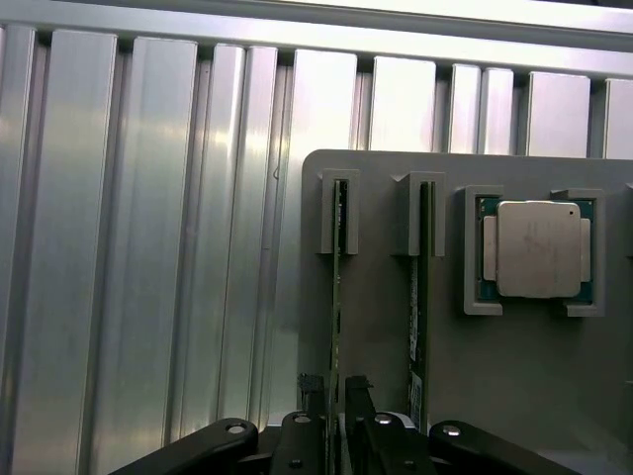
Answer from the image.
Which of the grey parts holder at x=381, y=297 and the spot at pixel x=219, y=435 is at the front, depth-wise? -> Closer: the spot at pixel x=219, y=435
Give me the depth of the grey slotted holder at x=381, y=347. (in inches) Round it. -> That's 7 inches.
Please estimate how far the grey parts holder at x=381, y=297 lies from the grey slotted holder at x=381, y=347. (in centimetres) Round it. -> Best guess: 2 centimetres.
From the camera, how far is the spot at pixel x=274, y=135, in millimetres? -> It's 193 millimetres away.
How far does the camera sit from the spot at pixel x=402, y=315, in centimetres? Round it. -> Somewhere near 18 centimetres.
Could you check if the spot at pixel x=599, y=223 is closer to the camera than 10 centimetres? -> No
